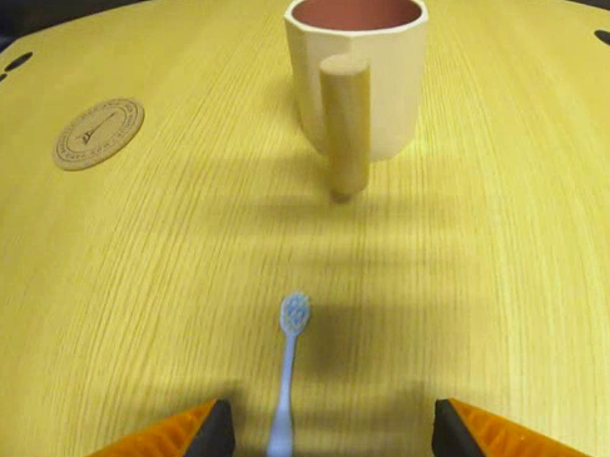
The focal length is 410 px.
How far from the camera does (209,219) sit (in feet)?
0.764

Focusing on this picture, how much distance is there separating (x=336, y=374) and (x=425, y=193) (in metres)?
0.125

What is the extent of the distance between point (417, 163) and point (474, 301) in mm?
103

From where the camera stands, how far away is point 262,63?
330 mm

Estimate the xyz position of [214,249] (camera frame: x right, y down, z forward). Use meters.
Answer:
(-0.050, 0.013, 0.220)

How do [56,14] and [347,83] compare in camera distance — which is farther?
[56,14]

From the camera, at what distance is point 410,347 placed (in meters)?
0.174

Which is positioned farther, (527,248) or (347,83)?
(527,248)

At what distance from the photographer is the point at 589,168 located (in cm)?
22.0

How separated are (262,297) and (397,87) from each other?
14.4cm

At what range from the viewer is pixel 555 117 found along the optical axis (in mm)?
251

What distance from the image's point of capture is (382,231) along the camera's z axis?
21.3cm

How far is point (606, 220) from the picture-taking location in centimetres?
19.6

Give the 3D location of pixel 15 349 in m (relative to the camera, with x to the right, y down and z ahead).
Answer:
(-0.182, 0.084, 0.194)

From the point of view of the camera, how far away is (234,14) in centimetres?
41.2

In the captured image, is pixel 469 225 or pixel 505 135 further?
pixel 505 135

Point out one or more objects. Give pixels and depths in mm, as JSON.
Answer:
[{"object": "toothbrush", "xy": [279, 445], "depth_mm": 153}, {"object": "bench", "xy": [588, 276], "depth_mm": 178}]

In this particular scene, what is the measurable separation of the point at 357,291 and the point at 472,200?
3.57 inches
